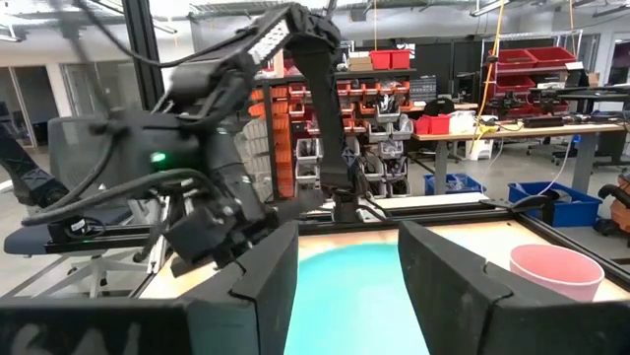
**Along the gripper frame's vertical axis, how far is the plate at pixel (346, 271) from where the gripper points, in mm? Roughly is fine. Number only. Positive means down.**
270

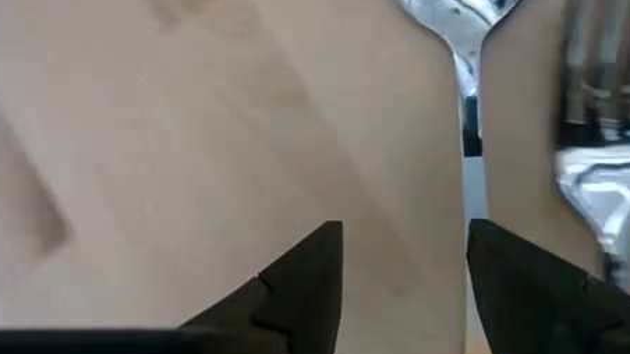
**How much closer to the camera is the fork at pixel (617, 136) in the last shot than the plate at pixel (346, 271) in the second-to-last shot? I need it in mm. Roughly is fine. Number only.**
420

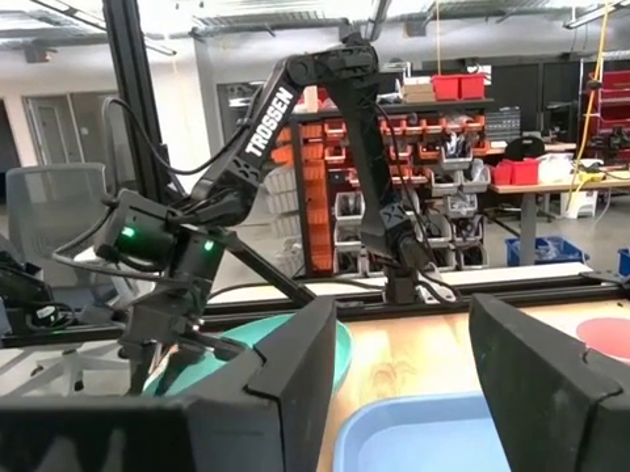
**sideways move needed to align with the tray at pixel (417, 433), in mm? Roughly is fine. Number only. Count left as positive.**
-45

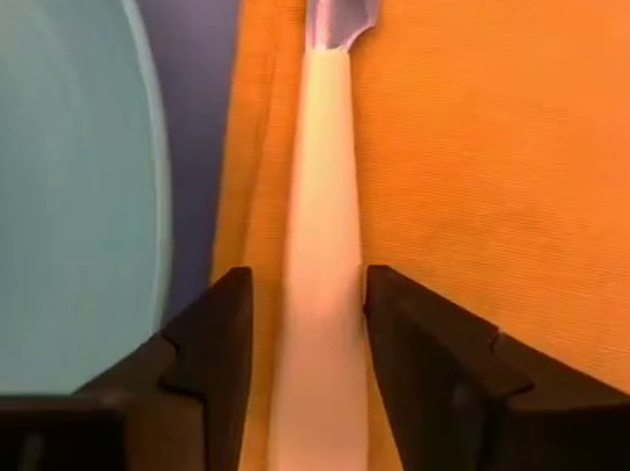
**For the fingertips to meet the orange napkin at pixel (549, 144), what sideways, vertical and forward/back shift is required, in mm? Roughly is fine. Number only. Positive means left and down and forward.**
[-52, -26, 14]

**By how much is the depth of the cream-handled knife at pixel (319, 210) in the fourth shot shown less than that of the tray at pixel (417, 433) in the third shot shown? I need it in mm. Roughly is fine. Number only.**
313

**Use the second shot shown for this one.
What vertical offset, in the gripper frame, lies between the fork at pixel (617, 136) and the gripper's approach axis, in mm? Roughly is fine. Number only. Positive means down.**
-25

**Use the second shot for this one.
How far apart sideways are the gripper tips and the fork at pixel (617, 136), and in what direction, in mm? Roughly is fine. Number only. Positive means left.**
-47

